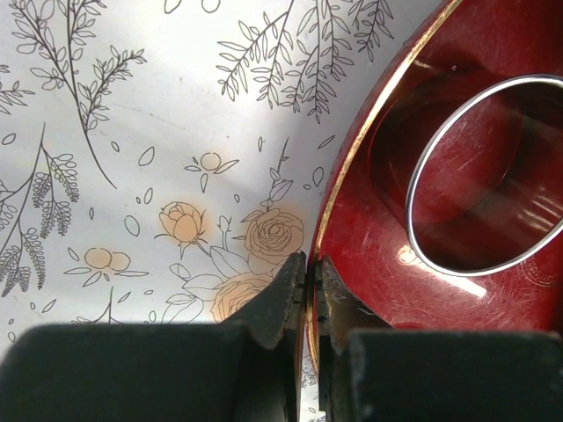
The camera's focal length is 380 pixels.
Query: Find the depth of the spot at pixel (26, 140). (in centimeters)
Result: 14.0
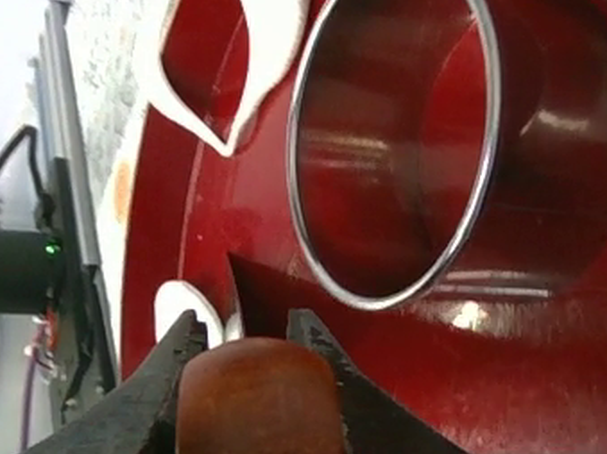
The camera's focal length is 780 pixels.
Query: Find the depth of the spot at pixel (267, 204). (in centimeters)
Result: 27.9
